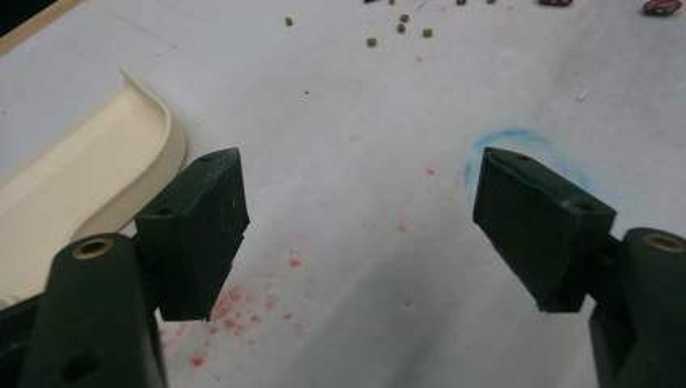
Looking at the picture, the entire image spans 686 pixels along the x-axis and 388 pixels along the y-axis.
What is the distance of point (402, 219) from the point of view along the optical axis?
0.469ft

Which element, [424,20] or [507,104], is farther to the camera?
[424,20]

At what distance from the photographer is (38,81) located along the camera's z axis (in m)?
0.26

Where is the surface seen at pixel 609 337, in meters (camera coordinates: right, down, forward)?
(0.050, 0.027, 0.065)

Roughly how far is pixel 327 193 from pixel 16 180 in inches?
7.43

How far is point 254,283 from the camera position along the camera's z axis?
0.14 m

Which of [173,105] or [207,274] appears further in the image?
[173,105]

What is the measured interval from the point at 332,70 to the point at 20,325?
17.2 centimetres

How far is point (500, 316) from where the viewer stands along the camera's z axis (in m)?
0.12

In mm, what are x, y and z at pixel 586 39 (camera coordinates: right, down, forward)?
(120, -75, 170)

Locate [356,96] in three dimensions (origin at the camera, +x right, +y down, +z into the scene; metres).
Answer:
(0.008, -0.051, 0.183)

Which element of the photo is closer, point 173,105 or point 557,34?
point 557,34

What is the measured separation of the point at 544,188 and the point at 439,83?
0.363 ft

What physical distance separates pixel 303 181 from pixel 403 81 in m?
0.07

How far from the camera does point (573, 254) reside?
0.07 meters

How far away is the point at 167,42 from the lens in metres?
0.25

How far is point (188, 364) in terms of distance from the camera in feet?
0.43

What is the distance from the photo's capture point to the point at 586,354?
0.11m

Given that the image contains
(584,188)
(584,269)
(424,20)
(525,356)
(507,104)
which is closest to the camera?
(584,269)

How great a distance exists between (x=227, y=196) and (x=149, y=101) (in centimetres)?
13.9

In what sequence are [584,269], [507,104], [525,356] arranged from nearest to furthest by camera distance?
[584,269]
[525,356]
[507,104]

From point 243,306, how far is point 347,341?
1.73 inches

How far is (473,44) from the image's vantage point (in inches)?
7.25
